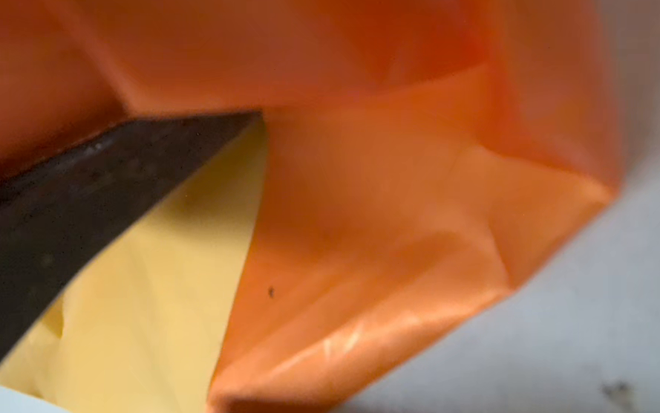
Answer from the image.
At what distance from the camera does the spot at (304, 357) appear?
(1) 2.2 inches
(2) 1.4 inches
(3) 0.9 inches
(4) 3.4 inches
(4) 3.4 inches
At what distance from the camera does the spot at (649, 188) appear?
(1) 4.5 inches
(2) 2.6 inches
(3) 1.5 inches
(2) 2.6 inches
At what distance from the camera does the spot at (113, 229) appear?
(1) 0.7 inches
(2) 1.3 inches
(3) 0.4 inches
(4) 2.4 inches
(4) 2.4 inches
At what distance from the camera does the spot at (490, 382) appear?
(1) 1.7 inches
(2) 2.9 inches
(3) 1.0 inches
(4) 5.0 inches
(2) 2.9 inches
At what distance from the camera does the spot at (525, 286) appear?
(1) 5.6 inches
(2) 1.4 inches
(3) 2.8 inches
(3) 2.8 inches
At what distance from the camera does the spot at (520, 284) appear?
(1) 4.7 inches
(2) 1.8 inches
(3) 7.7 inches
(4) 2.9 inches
(4) 2.9 inches
